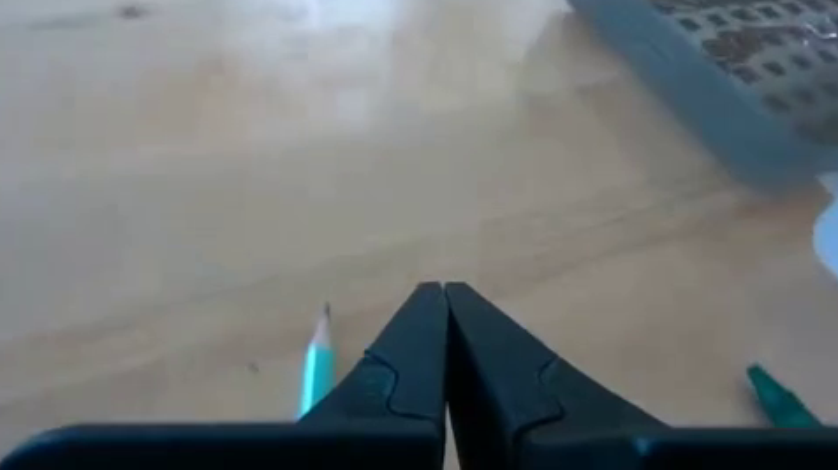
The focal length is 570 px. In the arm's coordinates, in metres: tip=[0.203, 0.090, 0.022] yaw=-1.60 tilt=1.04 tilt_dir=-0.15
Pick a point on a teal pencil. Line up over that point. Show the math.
Teal pencil: at (314, 372)
Where the gripper would land: (412, 383)
Offset right in the image ≈ -0.024 m
Offset up in the image ≈ 0.000 m
Image right, in the arm's axes = (cos(yaw), sin(yaw)) = (cos(-1.60), sin(-1.60)) = (-0.029, -1.000)
Image up, in the arm's axes = (-sin(yaw), cos(yaw)) = (1.000, -0.029)
Move = offset right × image right + offset up × image up = -0.024 × (-0.029, -1.000) + 0.000 × (1.000, -0.029) = (0.001, 0.024) m
Target = tip + move = (0.203, 0.090) + (0.001, 0.024) = (0.204, 0.114) m
Length of the move = √(0.001² + 0.024²) = 0.024 m
Lined up before moving (within 0.02 m)? 0.024 ≥ 0.02, so no
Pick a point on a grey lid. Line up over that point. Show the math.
Grey lid: at (754, 25)
Where the gripper would land: (412, 383)
Offset right in the image ≈ 0.160 m
Offset up in the image ≈ 0.175 m
Image right, in the arm's axes = (cos(yaw), sin(yaw)) = (cos(-1.60), sin(-1.60)) = (-0.029, -1.000)
Image up, in the arm's axes = (-sin(yaw), cos(yaw)) = (1.000, -0.029)
Move = offset right × image right + offset up × image up = 0.160 × (-0.029, -1.000) + 0.175 × (1.000, -0.029) = (0.170, -0.165) m
Target = tip + move = (0.203, 0.090) + (0.170, -0.165) = (0.373, -0.075) m
Length of the move = √(0.170² + (-0.165)²) = 0.237 m
Lined up before moving (within 0.02 m)? 0.237 ≥ 0.02, so no
